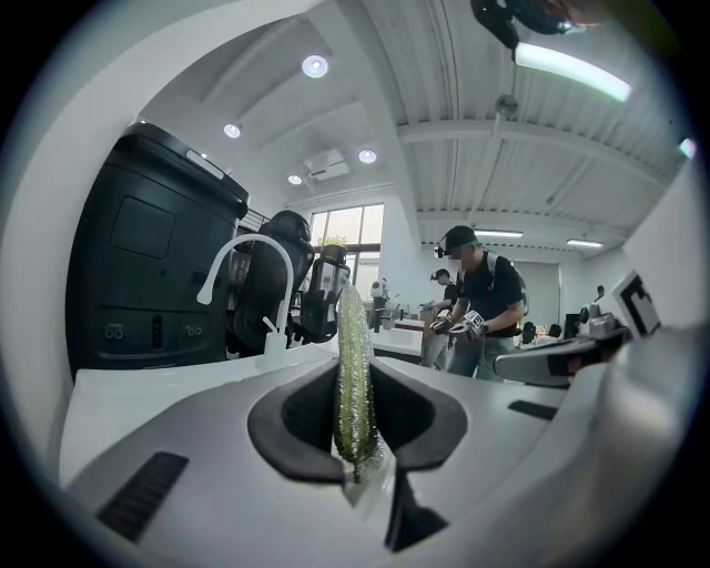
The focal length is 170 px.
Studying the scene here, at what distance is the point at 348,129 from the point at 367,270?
4.126 meters

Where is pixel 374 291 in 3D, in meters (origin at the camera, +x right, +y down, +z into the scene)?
(0.522, 0.296, 3.955)

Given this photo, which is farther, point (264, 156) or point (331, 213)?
point (331, 213)

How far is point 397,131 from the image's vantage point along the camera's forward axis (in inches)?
55.49

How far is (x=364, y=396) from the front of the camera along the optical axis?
8.2 centimetres

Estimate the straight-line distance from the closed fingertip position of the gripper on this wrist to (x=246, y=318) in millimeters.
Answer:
804

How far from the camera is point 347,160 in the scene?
171.02 inches

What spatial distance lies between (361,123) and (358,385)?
470.8 cm

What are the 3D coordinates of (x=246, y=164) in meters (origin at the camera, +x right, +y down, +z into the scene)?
(-3.206, -3.471, 3.983)

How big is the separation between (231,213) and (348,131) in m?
4.450

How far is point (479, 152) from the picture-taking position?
4.946 ft

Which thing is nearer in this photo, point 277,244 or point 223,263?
point 277,244

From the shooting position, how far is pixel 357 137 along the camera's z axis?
11.362 feet

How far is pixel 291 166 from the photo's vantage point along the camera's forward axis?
4.810 meters

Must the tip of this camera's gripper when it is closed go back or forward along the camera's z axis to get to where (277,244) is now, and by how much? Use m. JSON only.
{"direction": "forward", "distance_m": 0.289}

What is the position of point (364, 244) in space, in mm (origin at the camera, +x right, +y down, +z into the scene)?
(409, -1183, 5668)

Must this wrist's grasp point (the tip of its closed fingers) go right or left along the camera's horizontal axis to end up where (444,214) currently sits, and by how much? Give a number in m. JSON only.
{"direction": "right", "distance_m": 1.849}

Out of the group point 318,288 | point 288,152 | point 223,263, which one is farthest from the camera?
point 288,152

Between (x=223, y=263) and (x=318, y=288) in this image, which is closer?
(x=223, y=263)

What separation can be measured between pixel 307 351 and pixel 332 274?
896 millimetres

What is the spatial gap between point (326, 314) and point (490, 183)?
304.1 centimetres

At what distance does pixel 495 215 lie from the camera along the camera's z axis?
102.39 inches

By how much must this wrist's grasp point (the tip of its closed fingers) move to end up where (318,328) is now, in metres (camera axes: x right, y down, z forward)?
(-0.283, 0.358, 1.211)

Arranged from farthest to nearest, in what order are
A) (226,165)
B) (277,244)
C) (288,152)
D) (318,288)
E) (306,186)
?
(306,186)
(288,152)
(226,165)
(318,288)
(277,244)

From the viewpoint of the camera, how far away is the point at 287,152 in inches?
165.06

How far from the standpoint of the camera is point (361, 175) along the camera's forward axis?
4892 mm

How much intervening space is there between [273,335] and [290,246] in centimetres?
57.4
